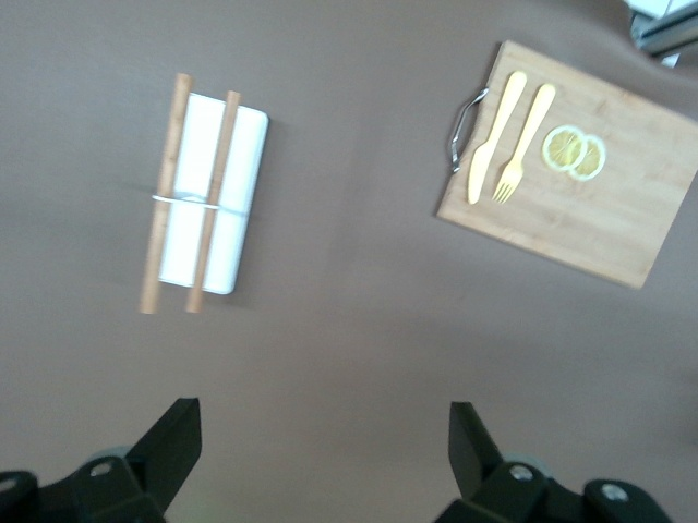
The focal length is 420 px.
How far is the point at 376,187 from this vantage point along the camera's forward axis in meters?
0.569

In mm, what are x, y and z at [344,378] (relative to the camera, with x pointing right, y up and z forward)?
(-12, -163, 614)

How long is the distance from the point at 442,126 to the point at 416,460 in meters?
0.495

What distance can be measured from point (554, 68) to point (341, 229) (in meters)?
0.355

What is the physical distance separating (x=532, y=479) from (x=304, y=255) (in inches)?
19.30

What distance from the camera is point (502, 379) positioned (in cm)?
64.2

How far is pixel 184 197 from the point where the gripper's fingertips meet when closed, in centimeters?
38.7

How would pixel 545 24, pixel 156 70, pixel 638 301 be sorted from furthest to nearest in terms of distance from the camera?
pixel 638 301, pixel 545 24, pixel 156 70

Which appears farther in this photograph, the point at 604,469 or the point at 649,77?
the point at 604,469

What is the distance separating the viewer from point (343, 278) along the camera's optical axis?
58.7cm

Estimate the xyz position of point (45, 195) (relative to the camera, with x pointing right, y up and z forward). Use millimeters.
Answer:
(-384, 88, 524)

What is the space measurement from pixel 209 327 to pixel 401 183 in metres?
0.327

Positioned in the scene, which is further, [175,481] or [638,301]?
[638,301]

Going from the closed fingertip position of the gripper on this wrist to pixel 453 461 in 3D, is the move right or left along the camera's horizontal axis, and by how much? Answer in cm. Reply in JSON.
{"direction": "right", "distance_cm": 4.5}

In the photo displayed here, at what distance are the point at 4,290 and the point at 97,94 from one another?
0.913 feet

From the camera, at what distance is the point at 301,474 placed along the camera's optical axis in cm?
63.4

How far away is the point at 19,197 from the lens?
521mm

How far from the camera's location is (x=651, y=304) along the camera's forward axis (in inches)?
25.50

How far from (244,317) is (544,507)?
521 millimetres

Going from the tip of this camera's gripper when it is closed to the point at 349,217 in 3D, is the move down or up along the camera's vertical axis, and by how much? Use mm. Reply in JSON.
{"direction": "up", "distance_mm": 128}

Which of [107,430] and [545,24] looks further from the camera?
[107,430]

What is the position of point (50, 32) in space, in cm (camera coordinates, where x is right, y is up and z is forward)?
(-35.3, 27.5, 49.2)

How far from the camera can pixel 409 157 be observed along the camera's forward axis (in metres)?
0.566

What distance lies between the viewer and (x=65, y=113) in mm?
510

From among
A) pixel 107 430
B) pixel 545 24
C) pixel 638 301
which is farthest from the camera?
pixel 638 301

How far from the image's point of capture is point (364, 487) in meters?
0.650

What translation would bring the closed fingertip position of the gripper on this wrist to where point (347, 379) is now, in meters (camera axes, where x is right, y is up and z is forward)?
(0.003, -0.103, 0.450)
